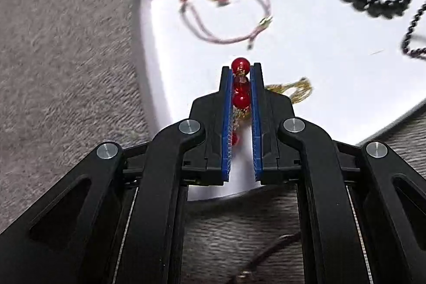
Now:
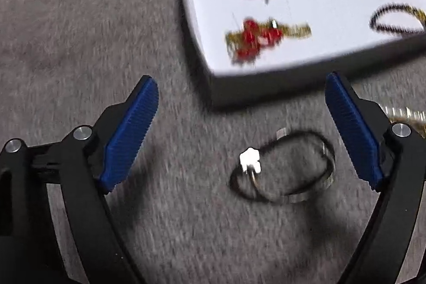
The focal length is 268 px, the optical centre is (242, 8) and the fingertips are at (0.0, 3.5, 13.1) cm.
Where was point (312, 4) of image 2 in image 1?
[309, 43]
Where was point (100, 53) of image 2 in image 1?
[58, 137]
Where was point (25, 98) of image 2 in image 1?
out of view
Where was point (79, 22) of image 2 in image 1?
[32, 93]
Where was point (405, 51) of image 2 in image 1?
[424, 100]
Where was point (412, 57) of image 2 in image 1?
out of view
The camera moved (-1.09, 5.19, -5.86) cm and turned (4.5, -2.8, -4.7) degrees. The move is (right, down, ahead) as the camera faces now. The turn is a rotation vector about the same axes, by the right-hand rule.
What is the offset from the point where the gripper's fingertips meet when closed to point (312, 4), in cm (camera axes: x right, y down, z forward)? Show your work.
Match in image 1: (309, 43)
Lens distortion: small
Corrected for the turn = (309, 43) rotated by (-4.5, 2.8, 4.7) degrees = (320, 71)
Shift in y = 71 − 4 = 67 px
Pixels from centre = 71 − 8 = 63 px
Depth = (focal length × move down − pixels from centre × move ahead) / shift = (268 × 5.19 − 63 × (-5.86)) / 67 = (1390.92 − (-369.18)) / 67 = 1760.1 / 67 = 26.3 cm
Right of the camera = (x − centre x) × depth / focal length = (312 − 242) × 26.3 / 268 = 6.9 cm
Down from the camera = (y − centre y) × depth / focal length = (4 − 8) × 26.3 / 268 = -0.4 cm
From the fingertips = (right, down, depth) − fingertips = (6.9, -0.4, 26.3) − (0.0, 3.5, 13.1) = (6.9, -3.9, 13.2) cm
Between the fingers? no
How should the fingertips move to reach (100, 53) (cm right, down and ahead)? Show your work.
Match in image 1: (58, 137)
Lens distortion: too large to triangulate
Depth by eye ≈ 19.1 cm
Right of the camera ≈ -11.4 cm
Down from the camera ≈ 3.6 cm
From the fingertips = (right, down, depth) − fingertips = (-11.4, 3.6, 19.1) − (0.0, 3.5, 13.1) = (-11.4, 0.1, 6.0) cm
Between the fingers? no
